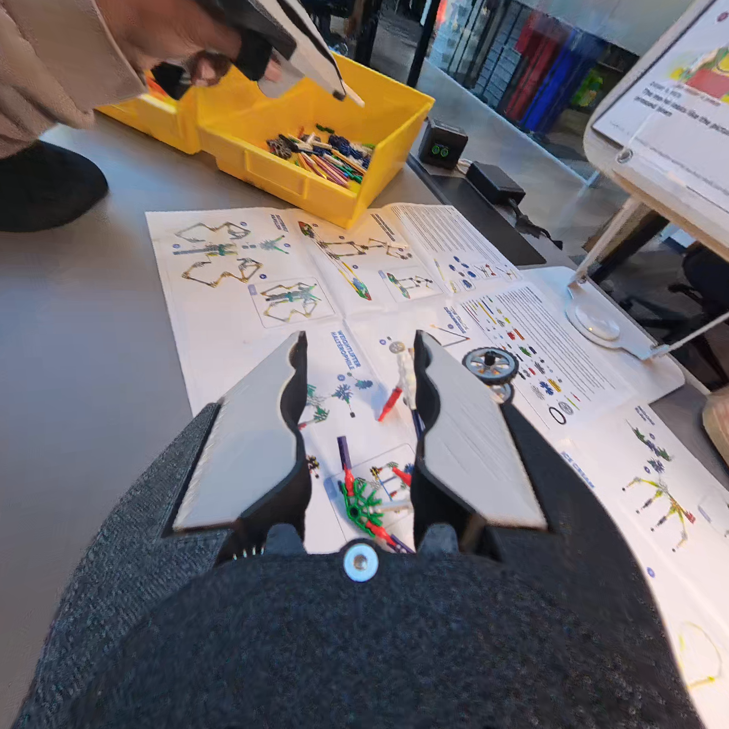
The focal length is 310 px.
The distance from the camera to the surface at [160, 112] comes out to 350 millimetres.
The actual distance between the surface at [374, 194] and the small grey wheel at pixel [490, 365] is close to 308 millimetres.
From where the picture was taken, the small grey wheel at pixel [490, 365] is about 257 millimetres away.
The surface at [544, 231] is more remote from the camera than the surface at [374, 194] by 118 millimetres.
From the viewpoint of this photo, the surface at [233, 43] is 244 millimetres away.
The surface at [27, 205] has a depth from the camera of 263 millimetres.
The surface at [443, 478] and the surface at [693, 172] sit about 396 millimetres from each other.
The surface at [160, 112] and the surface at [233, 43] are 170 millimetres apart.
